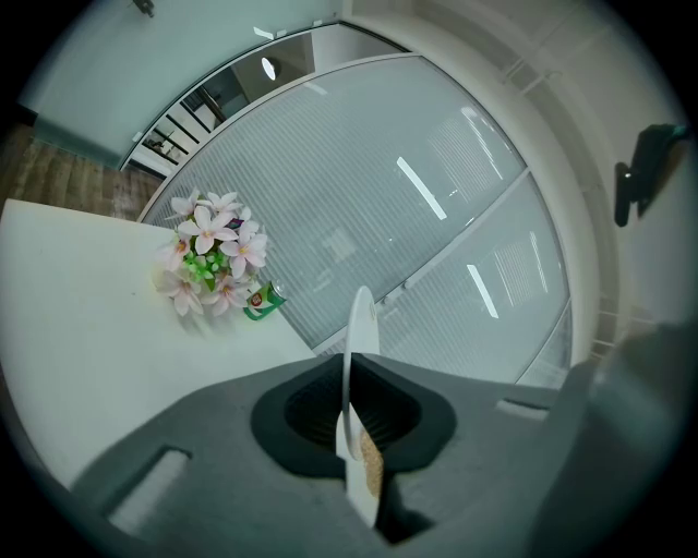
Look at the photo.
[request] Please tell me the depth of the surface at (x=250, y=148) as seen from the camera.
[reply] 542 mm
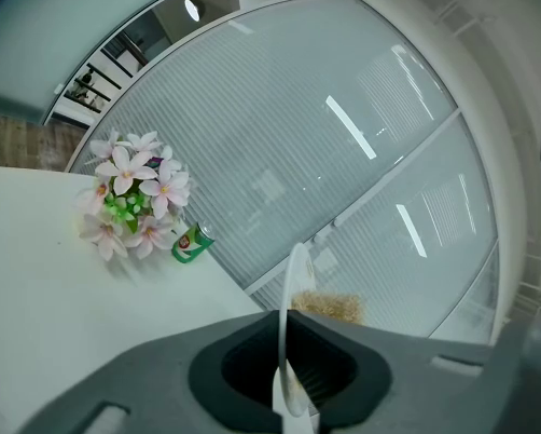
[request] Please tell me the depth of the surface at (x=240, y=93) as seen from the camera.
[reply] 563 mm
